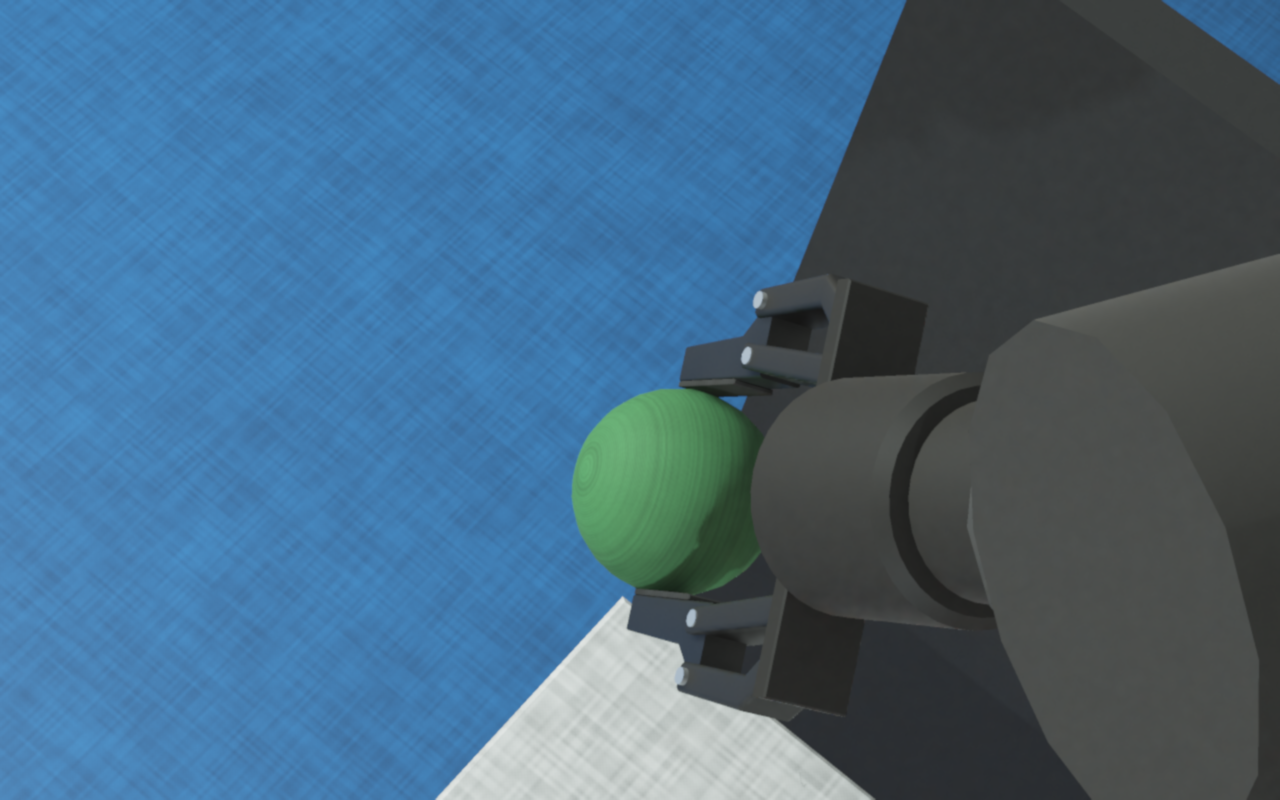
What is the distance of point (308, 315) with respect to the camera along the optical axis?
5.622ft

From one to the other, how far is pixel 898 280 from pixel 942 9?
4.71 inches

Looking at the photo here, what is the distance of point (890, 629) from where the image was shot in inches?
38.03

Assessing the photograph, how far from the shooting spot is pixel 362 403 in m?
1.689

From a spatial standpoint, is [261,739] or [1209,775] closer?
[1209,775]

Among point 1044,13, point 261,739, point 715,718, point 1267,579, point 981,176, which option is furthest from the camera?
point 261,739

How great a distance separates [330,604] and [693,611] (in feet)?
3.163

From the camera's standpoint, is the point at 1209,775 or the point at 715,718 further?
the point at 715,718

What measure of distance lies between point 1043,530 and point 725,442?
0.730ft

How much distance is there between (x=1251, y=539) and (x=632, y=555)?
0.296 meters

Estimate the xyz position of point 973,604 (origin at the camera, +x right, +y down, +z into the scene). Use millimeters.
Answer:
(74, 45, 590)

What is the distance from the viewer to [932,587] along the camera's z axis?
1.921 ft

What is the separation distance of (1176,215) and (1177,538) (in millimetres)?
287

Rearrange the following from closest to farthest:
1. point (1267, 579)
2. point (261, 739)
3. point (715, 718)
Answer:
point (1267, 579)
point (715, 718)
point (261, 739)

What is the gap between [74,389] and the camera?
1662 millimetres

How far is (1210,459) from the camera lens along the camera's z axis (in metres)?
0.431

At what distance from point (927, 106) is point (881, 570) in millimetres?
206

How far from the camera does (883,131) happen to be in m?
0.771

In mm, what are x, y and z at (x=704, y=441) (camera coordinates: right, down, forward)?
(17, 11, 702)

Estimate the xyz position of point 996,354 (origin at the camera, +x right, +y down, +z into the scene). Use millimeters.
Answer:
(66, -8, 488)

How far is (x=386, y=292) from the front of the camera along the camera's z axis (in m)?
1.731

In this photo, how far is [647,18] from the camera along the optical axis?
1.872 metres

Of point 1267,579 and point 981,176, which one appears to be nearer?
point 1267,579
